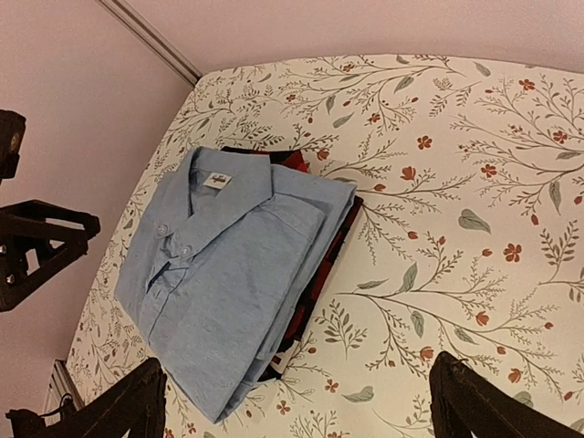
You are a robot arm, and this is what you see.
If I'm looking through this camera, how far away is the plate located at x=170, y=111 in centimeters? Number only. No plate visible
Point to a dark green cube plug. No dark green cube plug in this image
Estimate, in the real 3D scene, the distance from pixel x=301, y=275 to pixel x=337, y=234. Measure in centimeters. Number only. 5.9
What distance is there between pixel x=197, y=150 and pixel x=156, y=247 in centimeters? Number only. 13.1
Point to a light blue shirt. x=219, y=274
